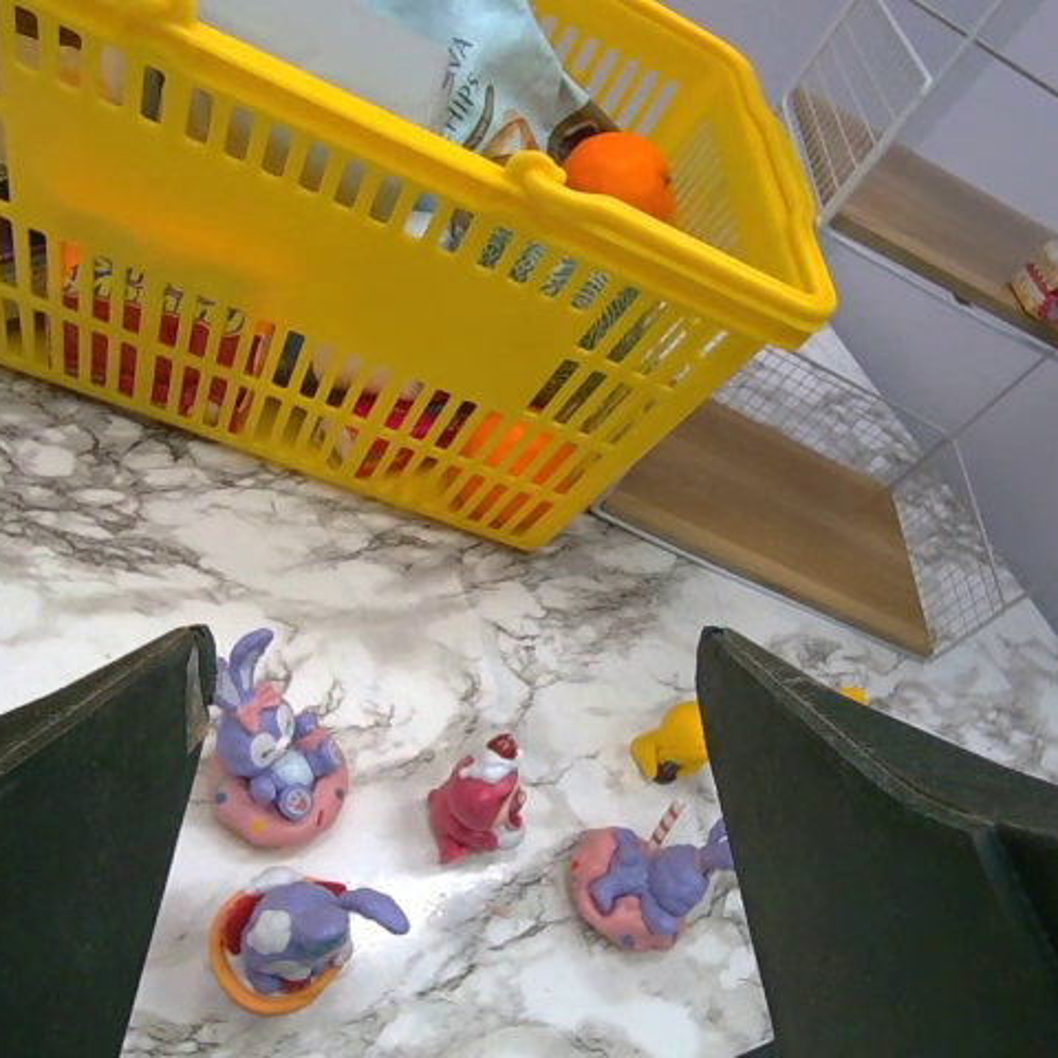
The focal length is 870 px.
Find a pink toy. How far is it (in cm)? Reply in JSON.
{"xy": [474, 810], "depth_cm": 38.1}
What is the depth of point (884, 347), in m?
0.97
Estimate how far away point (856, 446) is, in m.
0.83
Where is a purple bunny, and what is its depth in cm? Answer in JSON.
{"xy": [298, 924], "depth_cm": 29.0}
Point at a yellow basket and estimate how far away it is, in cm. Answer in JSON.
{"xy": [122, 208], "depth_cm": 37.0}
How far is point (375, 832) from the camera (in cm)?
40.2
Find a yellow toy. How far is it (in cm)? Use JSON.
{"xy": [671, 750], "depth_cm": 46.8}
